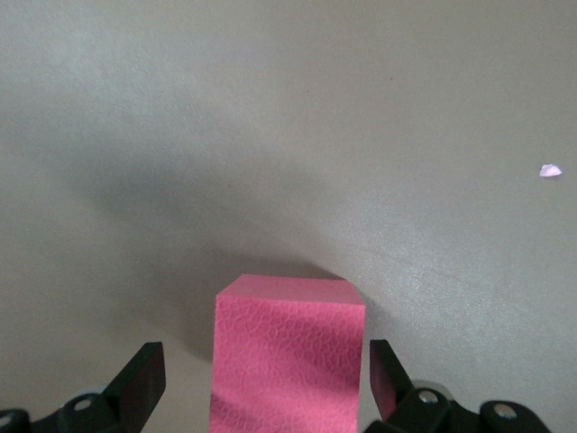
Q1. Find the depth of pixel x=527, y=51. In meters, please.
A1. 0.188m.

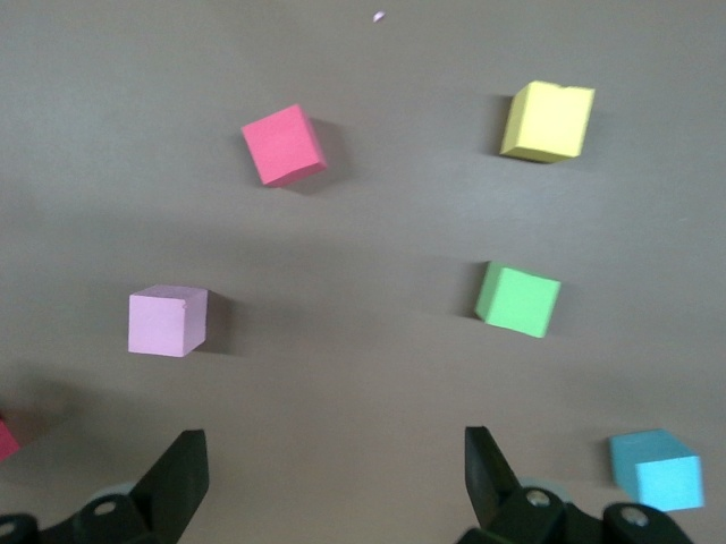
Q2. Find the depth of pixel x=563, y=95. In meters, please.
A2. 0.411m.

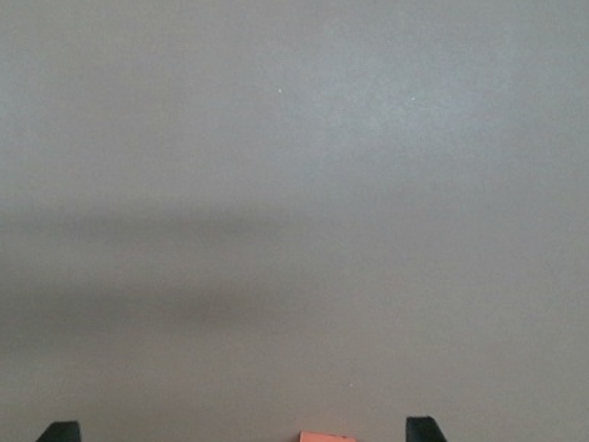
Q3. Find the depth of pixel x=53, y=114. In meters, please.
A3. 0.569m.

